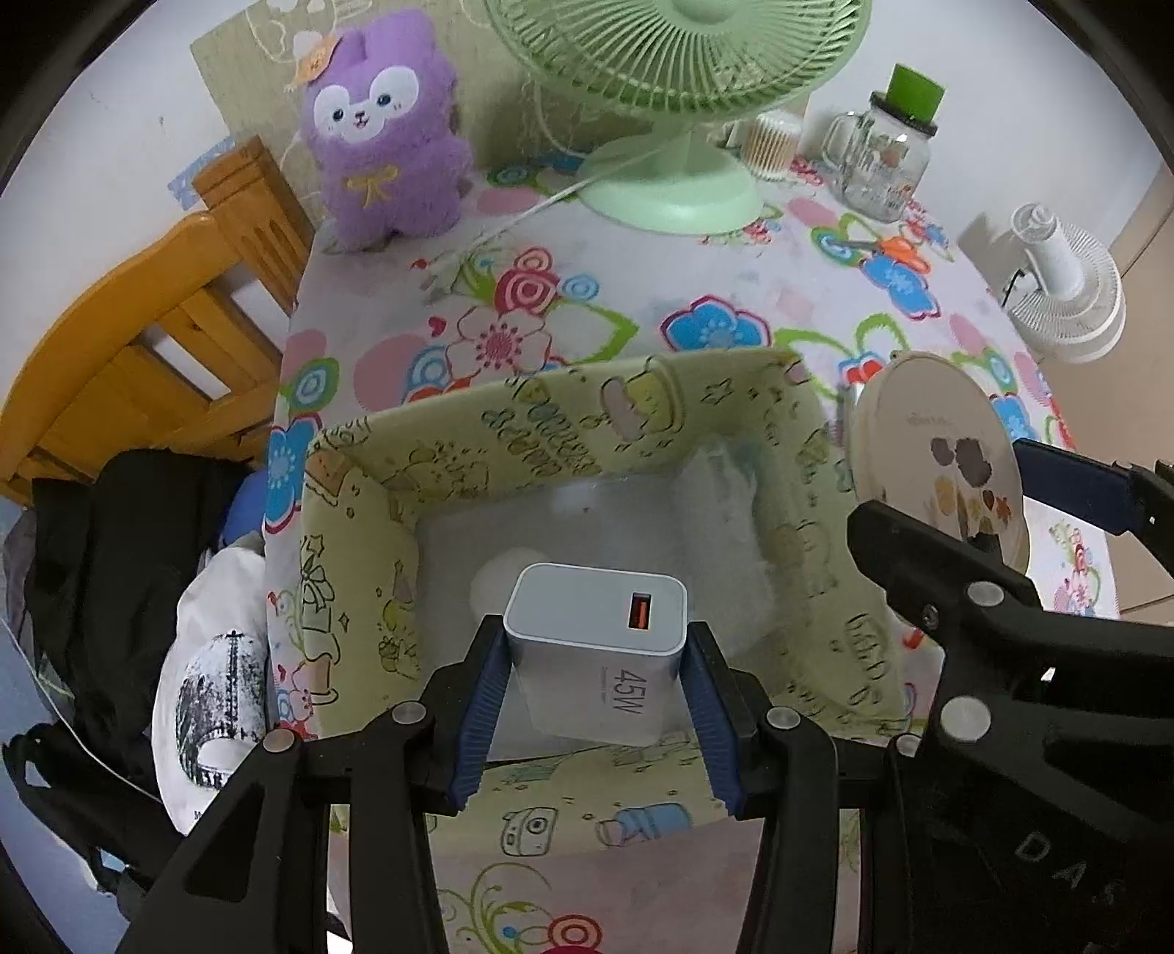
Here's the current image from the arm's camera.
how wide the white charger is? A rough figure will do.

Probably around 0.04 meters.

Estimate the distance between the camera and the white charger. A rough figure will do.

0.11 meters or so.

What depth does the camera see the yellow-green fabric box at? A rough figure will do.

The depth is 0.16 meters.

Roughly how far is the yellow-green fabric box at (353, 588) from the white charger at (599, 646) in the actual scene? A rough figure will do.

My estimate is 0.11 meters.

